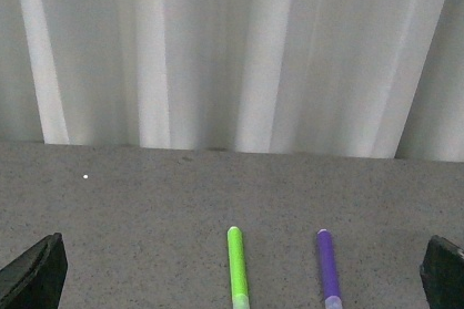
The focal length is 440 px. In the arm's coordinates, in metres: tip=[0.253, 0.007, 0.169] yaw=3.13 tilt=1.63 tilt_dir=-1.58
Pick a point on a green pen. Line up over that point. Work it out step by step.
Green pen: at (236, 278)
Going straight down, the gripper lands: below the picture
Error right in the picture ≈ 0.035 m
Error up in the picture ≈ 0.258 m
Picture right, in the arm's axes = (cos(yaw), sin(yaw)) = (cos(3.13), sin(3.13)) = (-1.000, 0.012)
Picture up, in the arm's axes = (-sin(yaw), cos(yaw)) = (-0.012, -1.000)
Move = error right × picture right + error up × picture up = 0.035 × (-1.000, 0.012) + 0.258 × (-0.012, -1.000) = (-0.038, -0.258) m
New position = tip + move = (0.253, 0.007) + (-0.038, -0.258) = (0.215, -0.251) m
Distance to move = √((-0.038)² + (-0.258)²) = 0.261 m
Lined up before the move (within 0.02 m)? 0.261 ≥ 0.02, so no
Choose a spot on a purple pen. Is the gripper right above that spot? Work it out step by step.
Purple pen: at (330, 280)
Going straight down, the gripper lands: below the picture
Error right in the picture ≈ 0.129 m
Error up in the picture ≈ 0.261 m
Picture right, in the arm's axes = (cos(yaw), sin(yaw)) = (cos(3.13), sin(3.13)) = (-1.000, 0.012)
Picture up, in the arm's axes = (-sin(yaw), cos(yaw)) = (-0.012, -1.000)
Move = error right × picture right + error up × picture up = 0.129 × (-1.000, 0.012) + 0.261 × (-0.012, -1.000) = (-0.132, -0.259) m
New position = tip + move = (0.253, 0.007) + (-0.132, -0.259) = (0.121, -0.252) m
Distance to move = √((-0.132)² + (-0.259)²) = 0.291 m
Lined up (within 0.02 m)? 0.291 ≥ 0.02, so no
